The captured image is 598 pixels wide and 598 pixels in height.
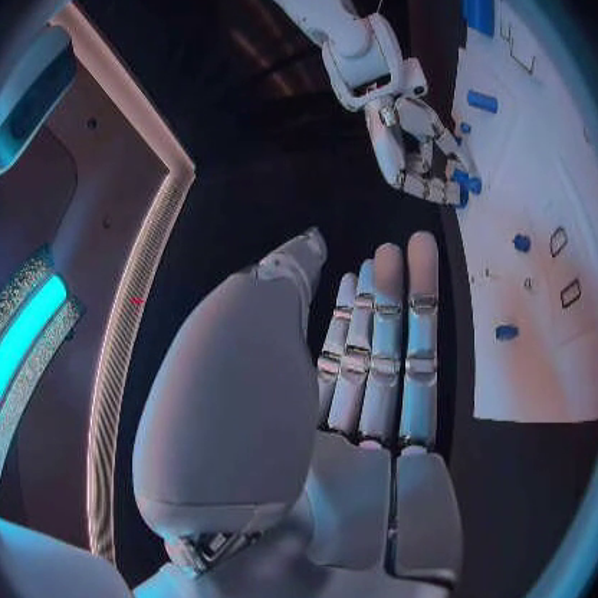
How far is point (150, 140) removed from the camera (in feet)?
3.968

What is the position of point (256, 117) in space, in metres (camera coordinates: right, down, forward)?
(-0.327, -1.196, 1.313)

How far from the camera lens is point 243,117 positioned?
132.8 cm

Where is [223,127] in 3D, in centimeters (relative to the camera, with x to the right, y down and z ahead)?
(-64.2, -122.6, 139.2)

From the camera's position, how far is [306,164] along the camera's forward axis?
1036 mm

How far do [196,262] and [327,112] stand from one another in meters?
1.236

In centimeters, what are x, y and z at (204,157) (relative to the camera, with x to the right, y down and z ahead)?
(-88.3, -110.6, 155.6)

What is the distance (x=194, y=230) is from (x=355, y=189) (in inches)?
41.62

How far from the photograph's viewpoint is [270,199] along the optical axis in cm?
103.2

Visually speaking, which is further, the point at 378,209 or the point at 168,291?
the point at 168,291

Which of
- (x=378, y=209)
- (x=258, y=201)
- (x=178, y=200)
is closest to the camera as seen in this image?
(x=378, y=209)

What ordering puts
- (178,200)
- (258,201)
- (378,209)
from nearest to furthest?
1. (378,209)
2. (258,201)
3. (178,200)

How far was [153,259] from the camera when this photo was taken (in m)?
1.217

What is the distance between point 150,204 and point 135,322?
78.3cm

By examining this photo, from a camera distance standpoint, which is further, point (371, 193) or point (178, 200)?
point (178, 200)

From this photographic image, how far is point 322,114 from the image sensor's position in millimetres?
1189

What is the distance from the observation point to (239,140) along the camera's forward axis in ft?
4.716

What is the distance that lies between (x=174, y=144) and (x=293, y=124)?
1.176m

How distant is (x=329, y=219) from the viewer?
85.7 cm

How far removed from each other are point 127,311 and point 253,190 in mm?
1080

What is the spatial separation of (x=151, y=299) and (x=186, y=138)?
1313 mm

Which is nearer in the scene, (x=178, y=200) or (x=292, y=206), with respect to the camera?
(x=292, y=206)

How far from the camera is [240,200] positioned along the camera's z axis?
1130mm
